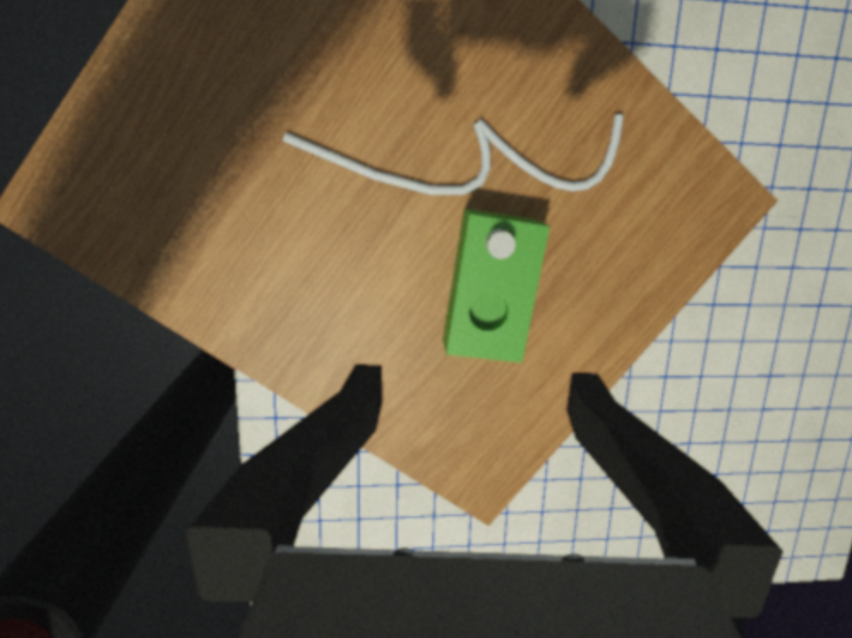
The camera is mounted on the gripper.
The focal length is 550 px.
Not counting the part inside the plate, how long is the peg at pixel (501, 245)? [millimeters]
12 millimetres
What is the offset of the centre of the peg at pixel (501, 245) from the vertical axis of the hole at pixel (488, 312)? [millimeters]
49 millimetres
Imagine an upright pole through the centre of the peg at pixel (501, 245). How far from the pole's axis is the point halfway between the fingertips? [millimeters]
46 millimetres
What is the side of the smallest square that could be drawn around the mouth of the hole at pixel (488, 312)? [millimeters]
28 millimetres
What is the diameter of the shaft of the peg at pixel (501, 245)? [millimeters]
17 millimetres
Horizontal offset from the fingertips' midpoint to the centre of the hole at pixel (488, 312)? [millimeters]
49 millimetres
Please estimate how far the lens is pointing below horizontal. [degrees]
72°
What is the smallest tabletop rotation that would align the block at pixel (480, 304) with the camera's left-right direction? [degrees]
82°
